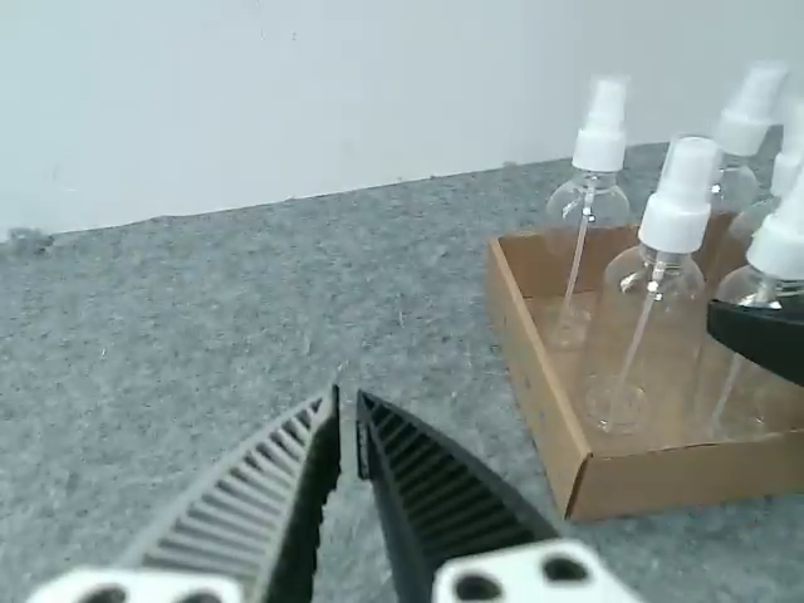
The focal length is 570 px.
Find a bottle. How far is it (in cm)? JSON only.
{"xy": [591, 201], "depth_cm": 30.3}
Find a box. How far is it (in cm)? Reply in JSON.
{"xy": [601, 478], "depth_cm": 24.3}
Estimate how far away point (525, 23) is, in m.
0.494
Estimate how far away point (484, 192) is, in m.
0.513
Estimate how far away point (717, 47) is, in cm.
53.5
